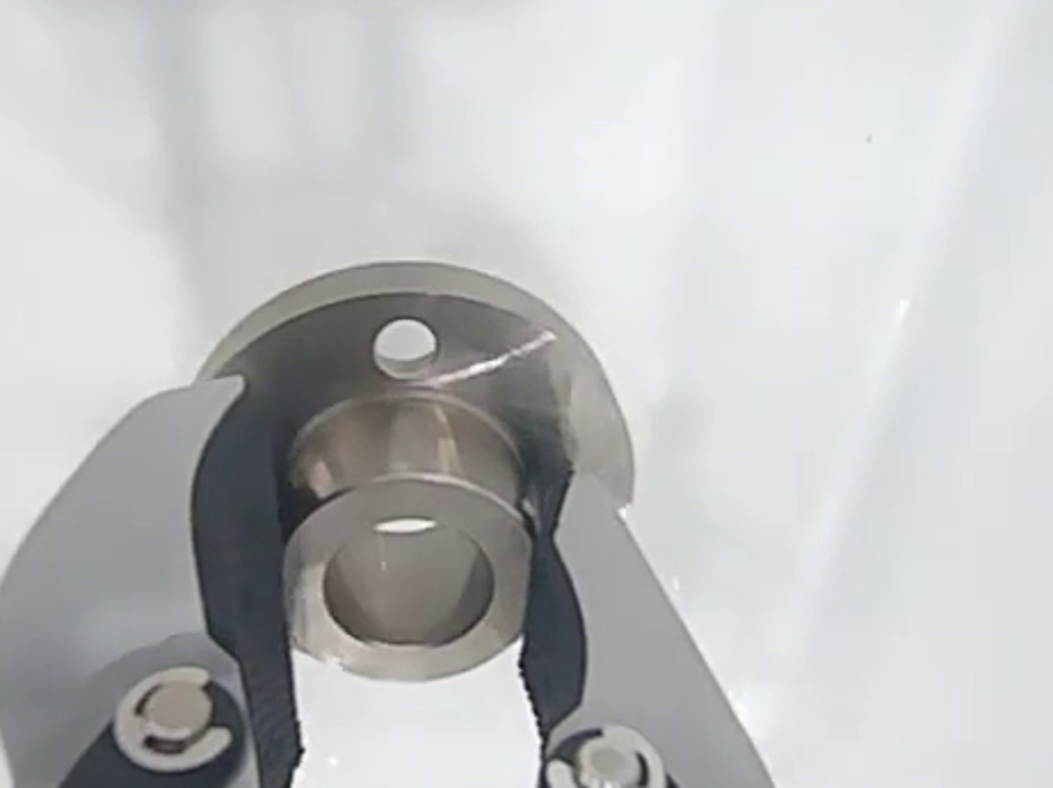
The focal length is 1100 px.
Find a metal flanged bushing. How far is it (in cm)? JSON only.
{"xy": [419, 391], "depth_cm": 12.8}
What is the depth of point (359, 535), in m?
0.130
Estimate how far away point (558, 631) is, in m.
0.112
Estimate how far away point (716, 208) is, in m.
0.148
